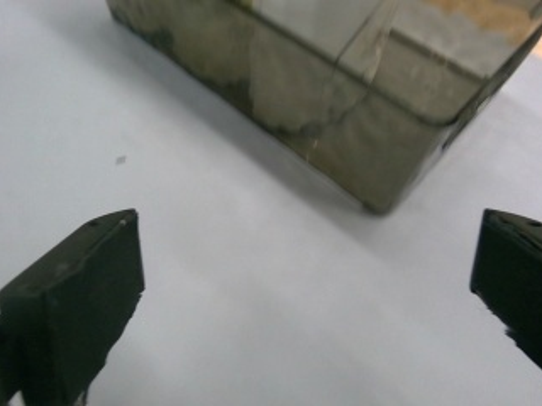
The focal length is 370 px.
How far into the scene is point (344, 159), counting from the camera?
0.187 m
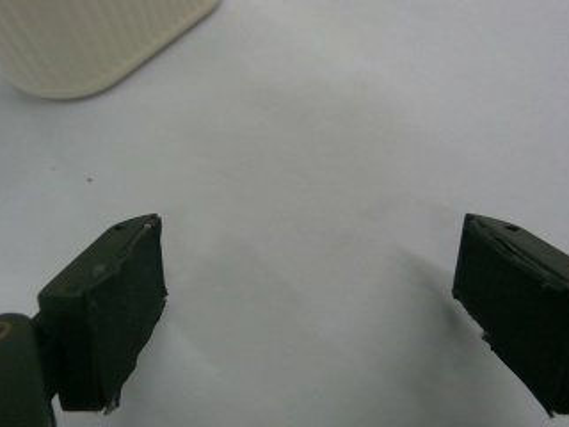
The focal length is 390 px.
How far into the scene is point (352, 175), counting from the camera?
0.126 m
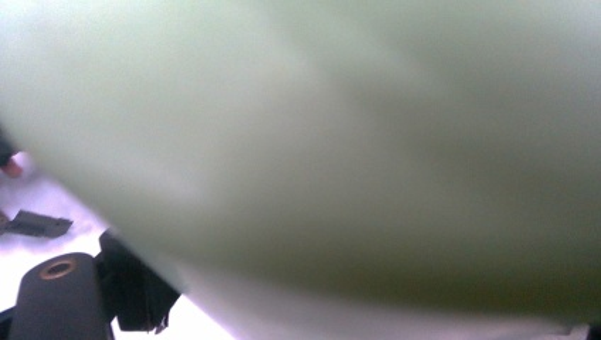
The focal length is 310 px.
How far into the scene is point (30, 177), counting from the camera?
0.324 m
